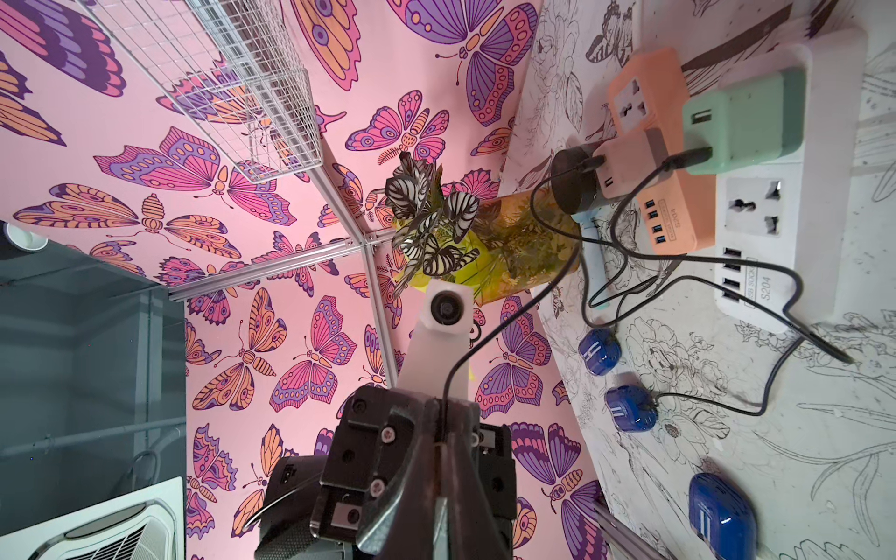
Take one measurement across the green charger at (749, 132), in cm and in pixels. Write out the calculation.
Actual size ≈ 4.0 cm
Edges: (736, 82), (757, 163)
Size in pixels = √((757 - 736)² + (163 - 82)²) = 84 px
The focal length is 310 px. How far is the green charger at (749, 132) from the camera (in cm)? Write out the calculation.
Distance = focal length · actual size / size in pixels = 310 · 4.0 / 84 = 14.8 cm
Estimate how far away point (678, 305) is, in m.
0.320
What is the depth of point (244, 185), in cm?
62.9
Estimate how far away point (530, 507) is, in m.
0.722
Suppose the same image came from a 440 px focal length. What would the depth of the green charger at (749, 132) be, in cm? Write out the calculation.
Distance = focal length · actual size / size in pixels = 440 · 4.0 / 84 = 21.0 cm
